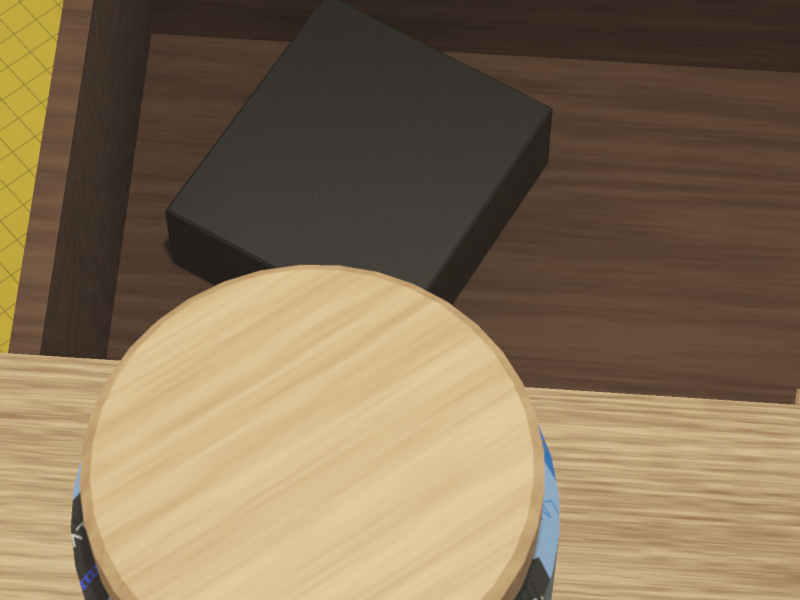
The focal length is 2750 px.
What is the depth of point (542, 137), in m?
0.814
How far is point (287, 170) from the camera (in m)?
0.798
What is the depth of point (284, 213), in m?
0.791
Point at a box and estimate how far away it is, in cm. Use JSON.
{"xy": [362, 162], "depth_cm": 79.9}
